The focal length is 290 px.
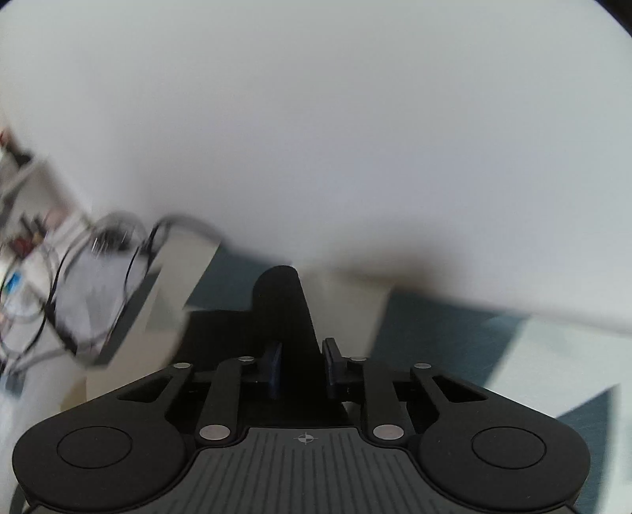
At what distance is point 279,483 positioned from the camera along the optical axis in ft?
0.131

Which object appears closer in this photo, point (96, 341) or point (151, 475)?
point (151, 475)

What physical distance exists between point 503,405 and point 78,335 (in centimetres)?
35.7

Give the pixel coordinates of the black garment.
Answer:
[284,312]

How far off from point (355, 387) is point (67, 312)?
1.250ft

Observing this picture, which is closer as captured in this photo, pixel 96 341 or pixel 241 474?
pixel 241 474

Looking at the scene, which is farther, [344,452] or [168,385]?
[168,385]

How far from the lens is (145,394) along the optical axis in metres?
0.068

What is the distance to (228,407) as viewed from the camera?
0.206ft

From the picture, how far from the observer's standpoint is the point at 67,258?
373 mm

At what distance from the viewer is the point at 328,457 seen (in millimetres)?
47

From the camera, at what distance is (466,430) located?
0.049 metres

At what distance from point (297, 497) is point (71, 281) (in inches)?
17.81

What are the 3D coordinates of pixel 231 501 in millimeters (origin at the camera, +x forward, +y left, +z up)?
(35, 11, -37)

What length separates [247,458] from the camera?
4.6 centimetres

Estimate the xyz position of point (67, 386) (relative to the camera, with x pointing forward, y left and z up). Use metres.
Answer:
(0.208, 0.237, -0.116)

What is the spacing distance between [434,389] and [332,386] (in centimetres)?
3.3

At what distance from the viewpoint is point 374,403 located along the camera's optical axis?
0.065m
